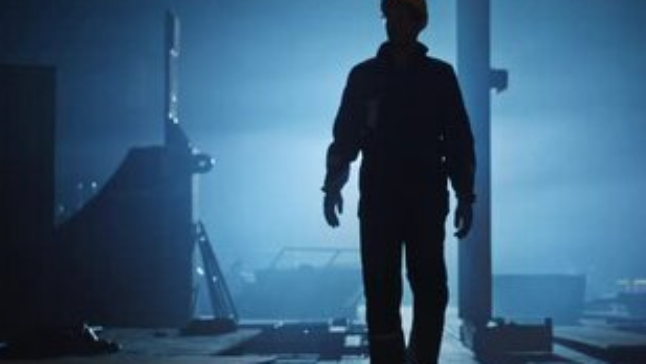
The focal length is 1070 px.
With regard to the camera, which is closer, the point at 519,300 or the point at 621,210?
the point at 519,300

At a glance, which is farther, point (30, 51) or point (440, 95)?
point (30, 51)

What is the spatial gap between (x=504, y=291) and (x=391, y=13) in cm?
1386

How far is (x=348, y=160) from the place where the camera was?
3880 mm

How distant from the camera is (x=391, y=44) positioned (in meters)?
3.90

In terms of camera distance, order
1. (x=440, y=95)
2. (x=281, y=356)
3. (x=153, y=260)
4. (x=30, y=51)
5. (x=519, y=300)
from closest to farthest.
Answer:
(x=440, y=95) → (x=281, y=356) → (x=153, y=260) → (x=519, y=300) → (x=30, y=51)

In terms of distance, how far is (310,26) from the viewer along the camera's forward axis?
2189cm

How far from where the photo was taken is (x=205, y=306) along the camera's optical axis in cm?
2054

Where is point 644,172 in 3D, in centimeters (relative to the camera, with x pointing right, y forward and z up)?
(689, 2233, 21)

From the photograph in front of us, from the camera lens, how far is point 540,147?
22.8m

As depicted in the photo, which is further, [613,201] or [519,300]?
[613,201]

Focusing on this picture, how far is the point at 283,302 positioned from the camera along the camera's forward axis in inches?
706

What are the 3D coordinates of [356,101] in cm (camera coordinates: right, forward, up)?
(12, 389, 29)

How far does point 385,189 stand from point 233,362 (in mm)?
1139

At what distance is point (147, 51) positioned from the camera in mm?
21894

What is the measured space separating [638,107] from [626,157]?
111 cm

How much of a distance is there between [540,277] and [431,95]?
44.4ft

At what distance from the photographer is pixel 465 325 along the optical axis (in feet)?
29.3

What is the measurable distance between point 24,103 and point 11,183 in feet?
1.73

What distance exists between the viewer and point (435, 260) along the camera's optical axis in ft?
12.4

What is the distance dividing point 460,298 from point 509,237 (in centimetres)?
1499

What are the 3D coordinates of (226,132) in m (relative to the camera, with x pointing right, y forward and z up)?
(-1.98, 22.78, 1.02)

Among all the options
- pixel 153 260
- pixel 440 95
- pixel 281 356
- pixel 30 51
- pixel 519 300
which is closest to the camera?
pixel 440 95
